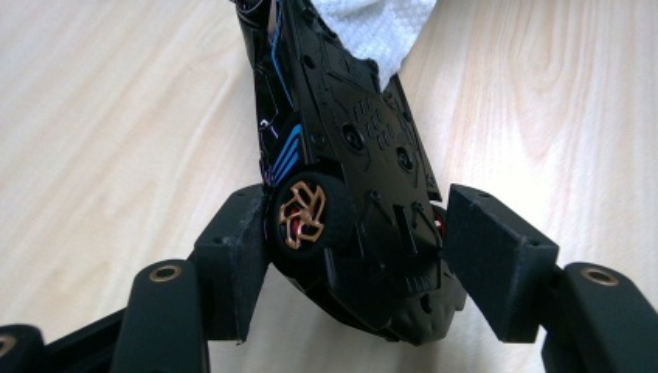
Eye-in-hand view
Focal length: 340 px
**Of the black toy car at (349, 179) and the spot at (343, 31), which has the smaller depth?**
The black toy car at (349, 179) is the nearer one.

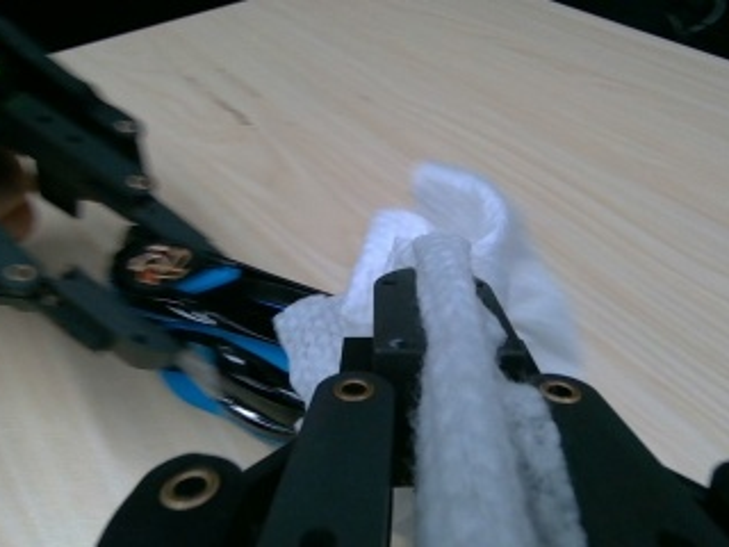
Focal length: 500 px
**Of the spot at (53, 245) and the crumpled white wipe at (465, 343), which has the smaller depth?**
The crumpled white wipe at (465, 343) is the nearer one.

